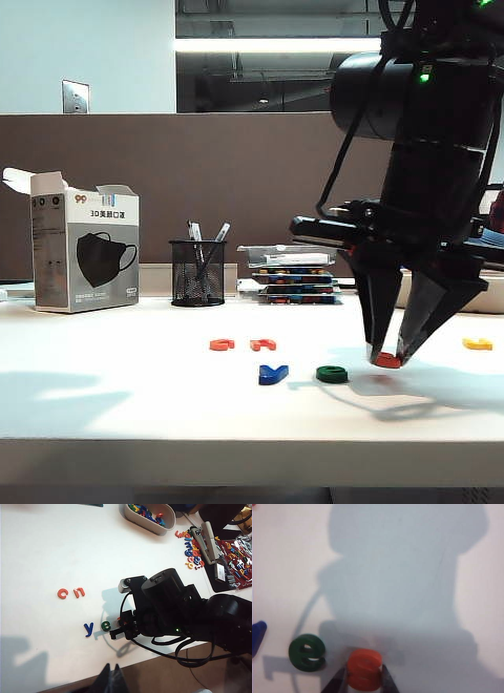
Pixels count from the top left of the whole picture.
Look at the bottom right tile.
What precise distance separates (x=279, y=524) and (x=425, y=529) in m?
0.08

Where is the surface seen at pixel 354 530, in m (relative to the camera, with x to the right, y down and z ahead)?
(-0.014, -0.037, 0.099)

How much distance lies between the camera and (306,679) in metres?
0.12

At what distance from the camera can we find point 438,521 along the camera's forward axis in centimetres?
9.3

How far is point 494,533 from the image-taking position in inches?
3.57

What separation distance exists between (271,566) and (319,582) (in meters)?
0.03

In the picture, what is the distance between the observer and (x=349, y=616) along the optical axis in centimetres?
11.0

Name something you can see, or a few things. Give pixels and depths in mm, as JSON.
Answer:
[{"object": "white table", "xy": [409, 563], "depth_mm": 99}]

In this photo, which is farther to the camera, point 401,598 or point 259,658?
point 259,658

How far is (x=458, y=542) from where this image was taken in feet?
0.31

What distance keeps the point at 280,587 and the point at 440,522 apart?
10.0 cm

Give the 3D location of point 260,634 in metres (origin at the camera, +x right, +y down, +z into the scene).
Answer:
(-0.078, 0.024, 0.117)

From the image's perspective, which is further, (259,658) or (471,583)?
(259,658)

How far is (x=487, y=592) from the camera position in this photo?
9.7cm

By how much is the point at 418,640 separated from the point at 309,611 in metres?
0.07

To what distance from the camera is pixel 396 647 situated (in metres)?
0.11

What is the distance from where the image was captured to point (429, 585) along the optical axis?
0.10 m
